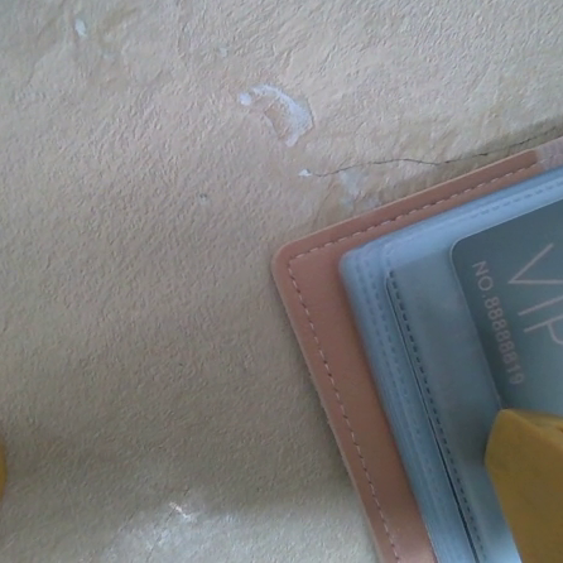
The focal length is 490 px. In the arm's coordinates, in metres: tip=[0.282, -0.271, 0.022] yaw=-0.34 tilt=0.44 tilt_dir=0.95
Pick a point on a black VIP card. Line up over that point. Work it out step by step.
Black VIP card: pixel (552, 278)
Where the gripper would land: (234, 422)
Error right in the picture: about 0.058 m
Error up in the picture: about 0.031 m
Picture right, in the arm's axes = (cos(yaw), sin(yaw)) = (cos(-0.34), sin(-0.34)) = (0.943, -0.333)
Picture up, in the arm's axes = (-sin(yaw), cos(yaw)) = (0.333, 0.943)
Move = error right * picture right + error up * picture up = 0.058 * (0.943, -0.333) + 0.031 * (0.333, 0.943) = (0.065, 0.010) m
Goal = tip + move = (0.282, -0.271) + (0.065, 0.010) = (0.347, -0.261) m
Distance to move = sqrt(0.065^2 + 0.010^2) = 0.066 m
Lined up before the move (within 0.02 m)? 0.066 >= 0.02, so no
